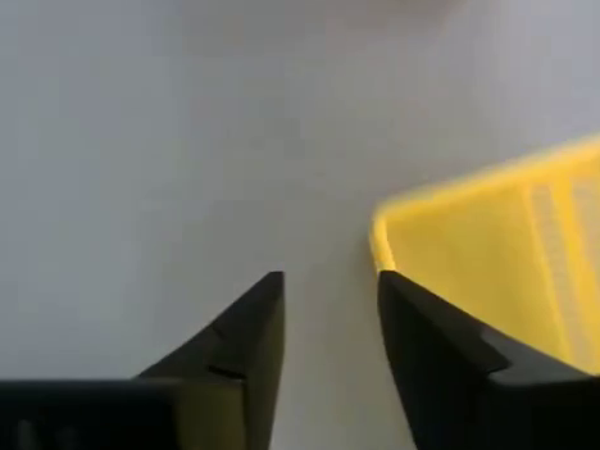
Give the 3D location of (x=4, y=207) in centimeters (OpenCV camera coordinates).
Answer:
(-14.8, -0.9, 20.9)

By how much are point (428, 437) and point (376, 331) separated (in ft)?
0.533

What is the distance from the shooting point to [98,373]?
0.722 feet

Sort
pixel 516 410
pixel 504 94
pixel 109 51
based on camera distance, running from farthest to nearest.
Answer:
pixel 504 94 → pixel 109 51 → pixel 516 410

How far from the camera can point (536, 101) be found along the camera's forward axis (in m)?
0.246

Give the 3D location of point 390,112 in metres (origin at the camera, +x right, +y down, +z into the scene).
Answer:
(0.051, -0.063, 0.234)

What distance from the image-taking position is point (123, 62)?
21.3 cm

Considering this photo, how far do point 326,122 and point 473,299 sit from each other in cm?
13.5

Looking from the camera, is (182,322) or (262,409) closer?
(262,409)

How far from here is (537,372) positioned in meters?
0.060

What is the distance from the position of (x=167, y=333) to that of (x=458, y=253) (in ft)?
0.559

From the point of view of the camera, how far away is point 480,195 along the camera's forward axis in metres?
0.244

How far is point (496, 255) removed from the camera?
0.810 ft

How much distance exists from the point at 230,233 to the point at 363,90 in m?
0.108

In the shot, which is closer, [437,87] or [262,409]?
[262,409]

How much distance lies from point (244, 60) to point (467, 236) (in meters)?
0.160

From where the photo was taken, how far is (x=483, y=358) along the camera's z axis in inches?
2.54

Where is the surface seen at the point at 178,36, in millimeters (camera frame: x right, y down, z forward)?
(-63, -98, 216)

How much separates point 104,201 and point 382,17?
181 millimetres

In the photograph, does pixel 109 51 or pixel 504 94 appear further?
pixel 504 94

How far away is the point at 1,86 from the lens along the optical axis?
0.673ft

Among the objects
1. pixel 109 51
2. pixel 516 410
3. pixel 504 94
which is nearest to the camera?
pixel 516 410

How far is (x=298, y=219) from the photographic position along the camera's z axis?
9.05 inches
